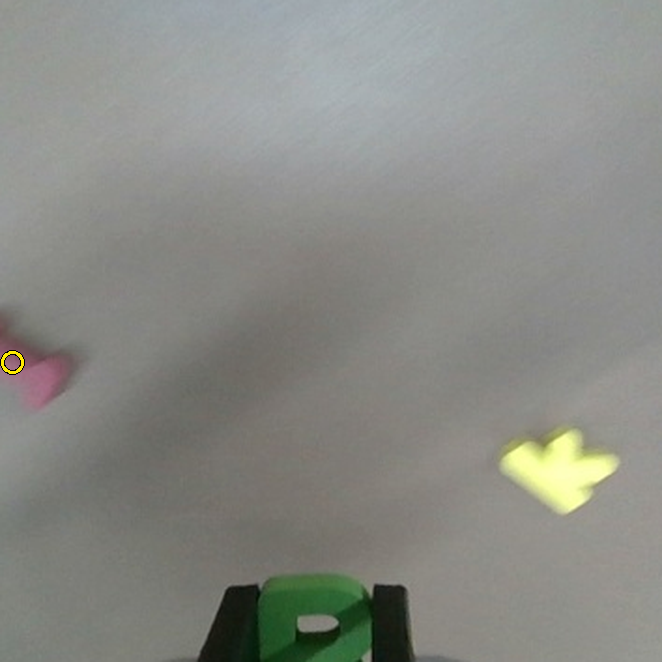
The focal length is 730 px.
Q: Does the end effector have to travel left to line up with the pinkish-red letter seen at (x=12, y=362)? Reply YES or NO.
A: YES
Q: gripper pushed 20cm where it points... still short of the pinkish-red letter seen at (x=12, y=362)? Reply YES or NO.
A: NO
